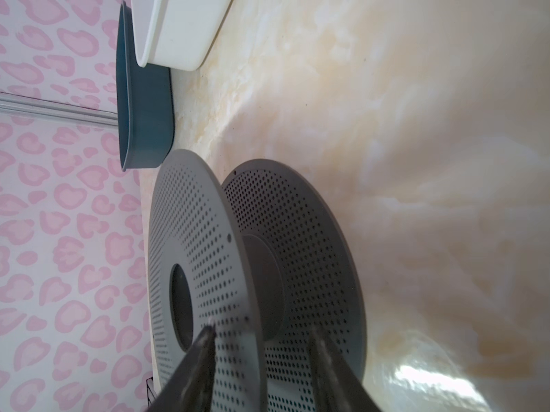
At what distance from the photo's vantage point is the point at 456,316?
9.3 centimetres

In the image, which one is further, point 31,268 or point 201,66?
point 31,268

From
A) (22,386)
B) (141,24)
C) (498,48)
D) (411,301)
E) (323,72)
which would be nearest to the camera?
(498,48)

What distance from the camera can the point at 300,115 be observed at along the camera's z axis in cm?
15.3

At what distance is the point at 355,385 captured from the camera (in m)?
0.065

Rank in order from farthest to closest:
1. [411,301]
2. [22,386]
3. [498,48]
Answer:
[22,386] > [411,301] > [498,48]

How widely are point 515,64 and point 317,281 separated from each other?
0.385 ft

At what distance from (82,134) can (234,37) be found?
27.72 inches

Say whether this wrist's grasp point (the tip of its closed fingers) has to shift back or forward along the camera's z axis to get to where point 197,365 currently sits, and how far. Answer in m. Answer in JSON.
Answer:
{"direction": "back", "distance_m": 0.024}

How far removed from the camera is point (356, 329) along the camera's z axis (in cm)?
12.1

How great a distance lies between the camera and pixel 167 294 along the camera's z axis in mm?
177

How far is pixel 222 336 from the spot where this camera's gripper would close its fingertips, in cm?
1.6

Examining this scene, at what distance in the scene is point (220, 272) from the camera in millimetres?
98

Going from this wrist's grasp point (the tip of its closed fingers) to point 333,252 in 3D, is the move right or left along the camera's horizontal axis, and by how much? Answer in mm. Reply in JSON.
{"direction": "right", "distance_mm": 39}

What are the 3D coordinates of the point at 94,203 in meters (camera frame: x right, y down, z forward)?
(-0.528, -0.008, 0.641)

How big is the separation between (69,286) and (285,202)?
708 millimetres

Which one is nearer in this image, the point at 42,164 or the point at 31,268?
the point at 31,268

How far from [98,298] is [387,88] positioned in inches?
30.65

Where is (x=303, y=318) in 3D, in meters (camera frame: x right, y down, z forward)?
(0.018, 0.068, 0.150)

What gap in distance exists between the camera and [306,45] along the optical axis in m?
0.148

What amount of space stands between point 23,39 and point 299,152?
0.681 meters

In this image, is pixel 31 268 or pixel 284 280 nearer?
pixel 284 280

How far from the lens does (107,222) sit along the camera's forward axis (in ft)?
2.134

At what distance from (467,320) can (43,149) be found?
891 mm

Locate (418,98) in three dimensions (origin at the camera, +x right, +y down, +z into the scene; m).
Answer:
(0.060, -0.042, 0.102)

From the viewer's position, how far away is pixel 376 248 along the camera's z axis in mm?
117

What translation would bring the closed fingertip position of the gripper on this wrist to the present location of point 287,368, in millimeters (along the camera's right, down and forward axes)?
(15, 55, 68)
